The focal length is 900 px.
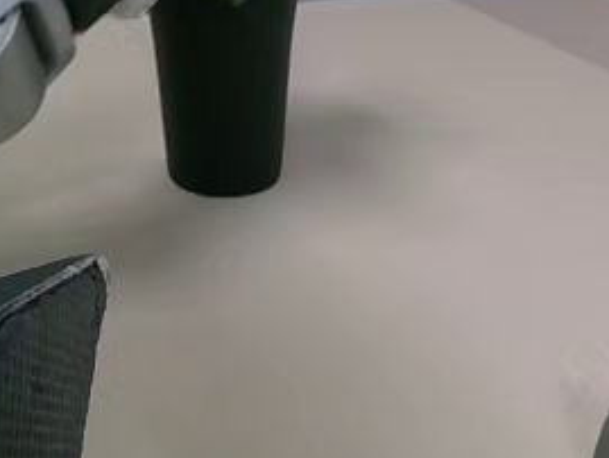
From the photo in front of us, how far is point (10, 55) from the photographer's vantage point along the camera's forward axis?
0.29m

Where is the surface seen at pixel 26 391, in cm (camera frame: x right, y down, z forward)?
(-2.4, 1.4, 7.7)

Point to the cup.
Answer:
(229, 71)

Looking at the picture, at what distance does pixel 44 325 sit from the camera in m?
0.08

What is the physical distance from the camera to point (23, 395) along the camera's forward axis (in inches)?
3.01

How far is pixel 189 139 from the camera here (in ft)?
1.44

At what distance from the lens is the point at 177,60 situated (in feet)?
1.36

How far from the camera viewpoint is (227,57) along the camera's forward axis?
412 millimetres

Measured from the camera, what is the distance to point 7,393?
73mm

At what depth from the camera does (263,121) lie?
1.461 ft
